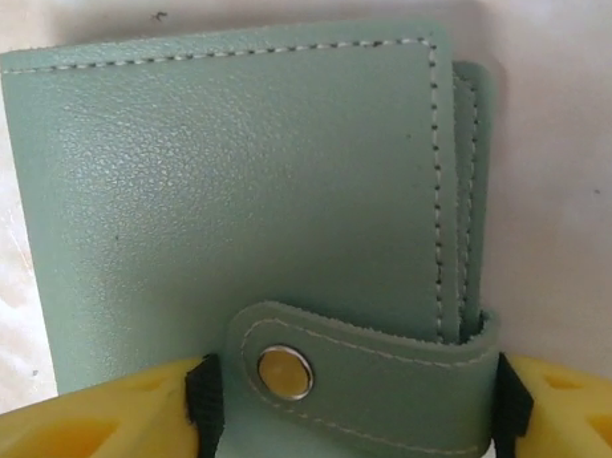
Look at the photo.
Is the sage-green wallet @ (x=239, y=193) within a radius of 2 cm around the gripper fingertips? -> no
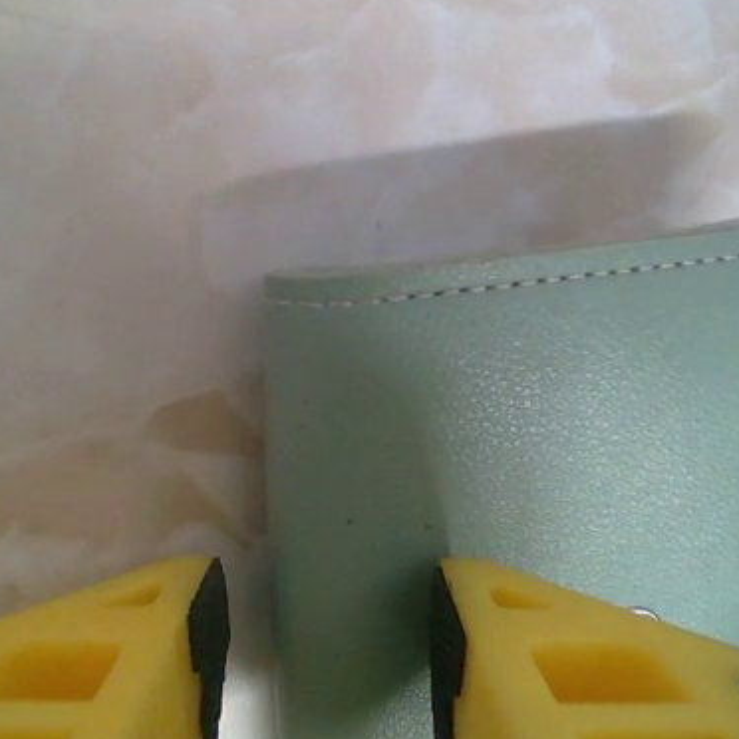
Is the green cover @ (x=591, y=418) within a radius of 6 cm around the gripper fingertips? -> yes
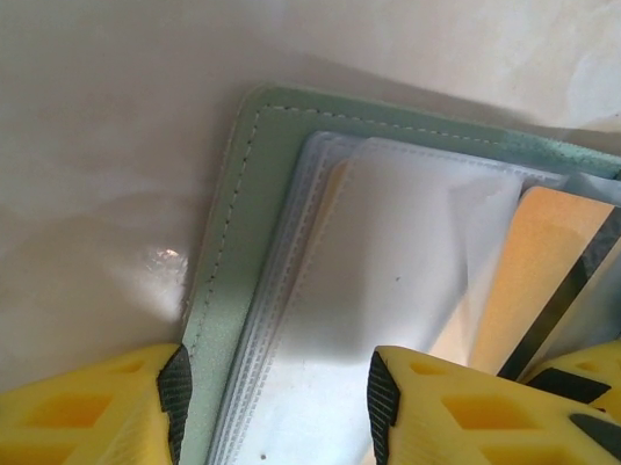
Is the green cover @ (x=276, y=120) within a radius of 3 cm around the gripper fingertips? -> no
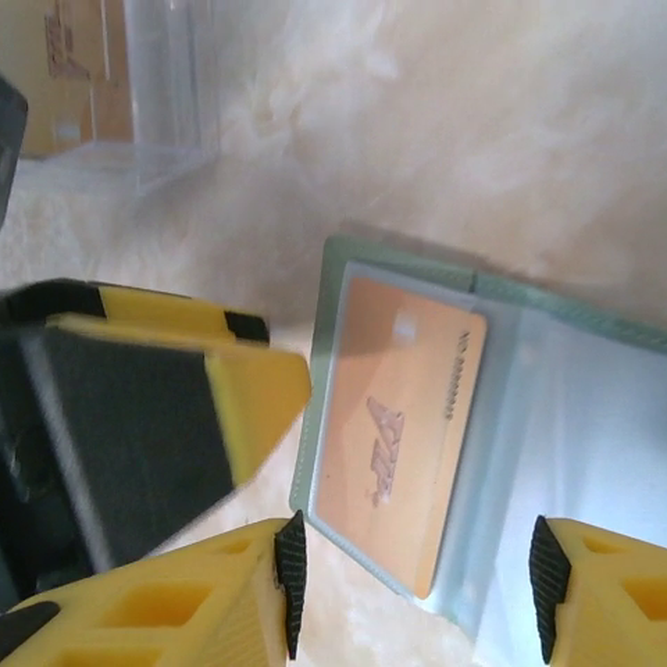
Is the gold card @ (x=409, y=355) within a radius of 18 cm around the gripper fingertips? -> yes
